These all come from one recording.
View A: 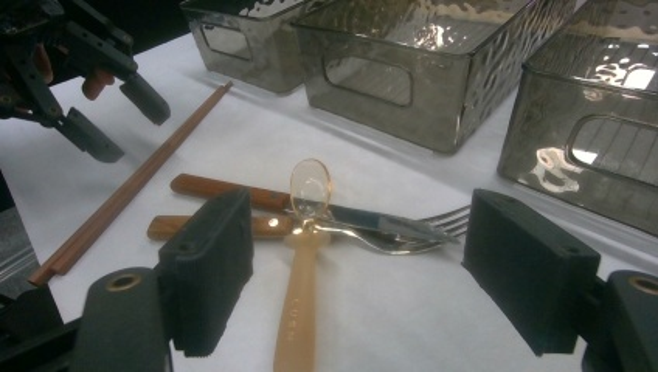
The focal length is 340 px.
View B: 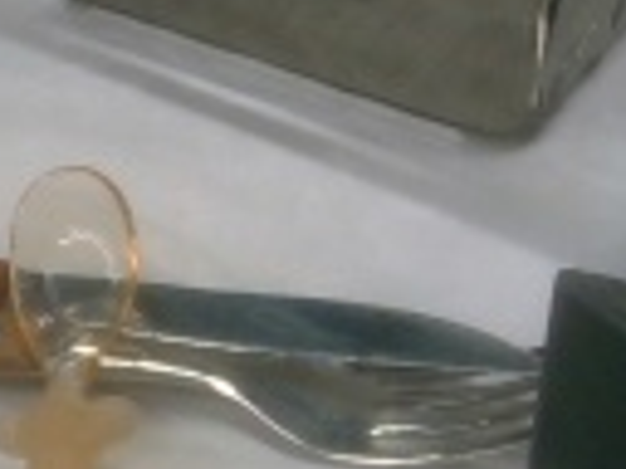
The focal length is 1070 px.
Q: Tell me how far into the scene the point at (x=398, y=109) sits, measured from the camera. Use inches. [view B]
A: 10.6 inches
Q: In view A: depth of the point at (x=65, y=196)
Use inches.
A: 10.8 inches
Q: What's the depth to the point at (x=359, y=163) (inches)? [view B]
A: 10.1 inches
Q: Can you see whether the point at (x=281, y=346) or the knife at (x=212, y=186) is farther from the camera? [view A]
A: the knife at (x=212, y=186)
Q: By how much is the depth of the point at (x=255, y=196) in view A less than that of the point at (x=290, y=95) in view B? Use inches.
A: 1.9 inches
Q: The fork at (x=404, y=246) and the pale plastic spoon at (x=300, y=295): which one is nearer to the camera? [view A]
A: the pale plastic spoon
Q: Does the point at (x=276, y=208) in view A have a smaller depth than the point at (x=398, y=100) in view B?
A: yes
